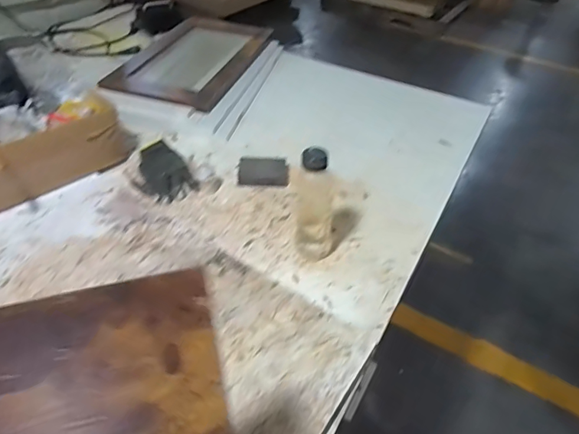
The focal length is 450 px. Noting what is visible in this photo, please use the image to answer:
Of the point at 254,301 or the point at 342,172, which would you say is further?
the point at 342,172

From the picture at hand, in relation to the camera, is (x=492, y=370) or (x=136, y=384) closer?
(x=136, y=384)

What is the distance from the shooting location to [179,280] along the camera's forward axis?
13.74 inches

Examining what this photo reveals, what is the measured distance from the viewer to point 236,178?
93.5 cm

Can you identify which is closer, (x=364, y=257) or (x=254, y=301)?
(x=254, y=301)

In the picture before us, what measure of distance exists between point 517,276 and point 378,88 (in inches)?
54.01

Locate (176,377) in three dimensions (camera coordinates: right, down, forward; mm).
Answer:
(-83, 115, 339)

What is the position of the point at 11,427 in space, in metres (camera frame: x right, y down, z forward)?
(-0.171, 0.128, 0.286)

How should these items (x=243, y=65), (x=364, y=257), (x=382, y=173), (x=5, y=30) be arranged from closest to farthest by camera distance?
(x=364, y=257), (x=382, y=173), (x=243, y=65), (x=5, y=30)

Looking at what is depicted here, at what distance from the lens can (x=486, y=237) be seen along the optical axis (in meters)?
2.321

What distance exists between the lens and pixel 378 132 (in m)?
1.115

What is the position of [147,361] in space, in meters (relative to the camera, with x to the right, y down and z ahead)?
(-0.102, 0.102, 0.330)

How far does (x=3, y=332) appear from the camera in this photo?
285mm

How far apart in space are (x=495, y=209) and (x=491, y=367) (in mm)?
1131

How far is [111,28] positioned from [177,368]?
159.2 centimetres

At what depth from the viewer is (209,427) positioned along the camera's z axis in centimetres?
35.0

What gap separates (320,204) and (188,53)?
0.829 metres

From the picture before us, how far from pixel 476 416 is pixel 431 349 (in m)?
0.233

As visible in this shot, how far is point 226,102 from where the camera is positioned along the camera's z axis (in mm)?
1135

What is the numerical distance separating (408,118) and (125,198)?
2.401 ft

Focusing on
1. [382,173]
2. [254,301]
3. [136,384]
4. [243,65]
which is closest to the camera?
[136,384]

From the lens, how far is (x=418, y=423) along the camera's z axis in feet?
5.034

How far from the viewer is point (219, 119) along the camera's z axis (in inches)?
42.56
